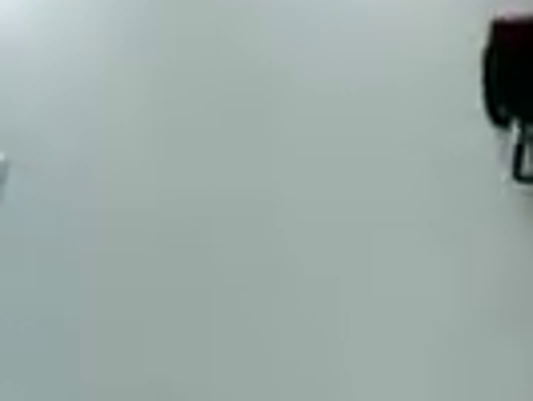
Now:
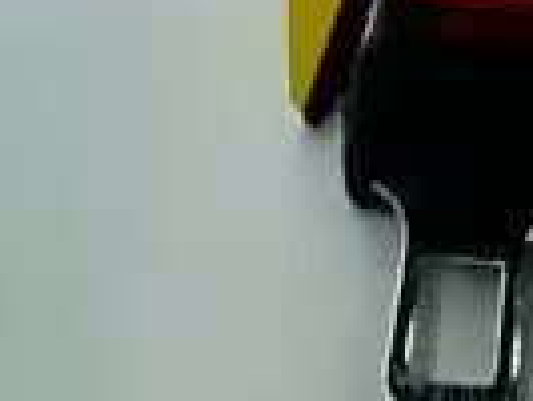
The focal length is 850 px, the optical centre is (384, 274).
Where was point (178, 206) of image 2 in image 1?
[382, 399]
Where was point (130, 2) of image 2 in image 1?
[320, 257]
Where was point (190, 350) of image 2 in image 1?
out of view
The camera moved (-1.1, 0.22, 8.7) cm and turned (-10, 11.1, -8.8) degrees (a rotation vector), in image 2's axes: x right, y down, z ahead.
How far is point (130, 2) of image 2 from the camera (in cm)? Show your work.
In image 1: (320, 257)
Lens distortion: too large to triangulate
Depth by eye ~ 19.2 cm
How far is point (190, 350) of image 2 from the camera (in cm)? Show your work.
In image 1: out of view, so can't triangulate
Depth by eye ~ 14.9 cm
